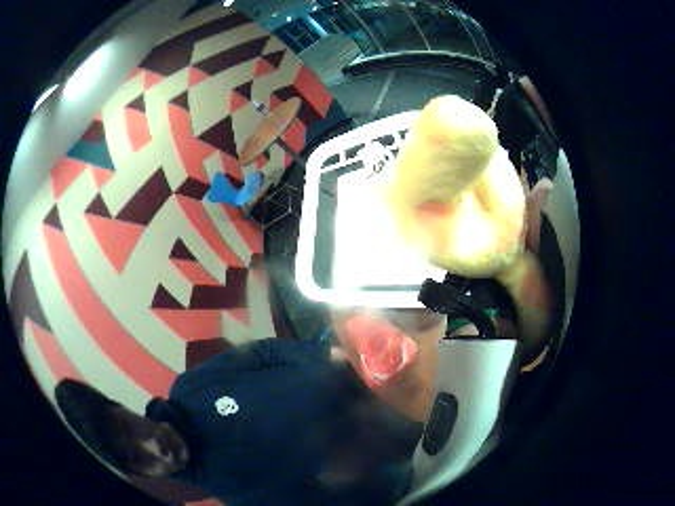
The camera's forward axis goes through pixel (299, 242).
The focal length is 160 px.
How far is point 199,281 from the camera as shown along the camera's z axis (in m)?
1.21

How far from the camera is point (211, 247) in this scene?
5.004ft

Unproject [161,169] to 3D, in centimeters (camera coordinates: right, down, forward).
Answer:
(-145.4, -76.5, 129.8)

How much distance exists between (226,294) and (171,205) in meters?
1.02

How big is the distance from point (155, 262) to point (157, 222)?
39.7cm

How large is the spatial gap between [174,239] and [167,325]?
2.506 feet

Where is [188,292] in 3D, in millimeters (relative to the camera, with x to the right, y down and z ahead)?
(-845, 384, 1070)

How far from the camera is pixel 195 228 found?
1.46 m

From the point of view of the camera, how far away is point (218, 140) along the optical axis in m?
1.65

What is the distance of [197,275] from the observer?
48.30 inches

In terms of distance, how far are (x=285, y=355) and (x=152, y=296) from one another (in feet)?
3.30

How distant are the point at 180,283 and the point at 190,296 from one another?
0.13m

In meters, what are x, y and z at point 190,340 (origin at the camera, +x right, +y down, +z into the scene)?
(-0.693, 0.632, 0.818)

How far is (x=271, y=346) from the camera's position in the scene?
477mm

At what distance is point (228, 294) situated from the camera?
135.0 cm

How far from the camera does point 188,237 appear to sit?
135.6cm

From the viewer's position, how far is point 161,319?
2.505 feet
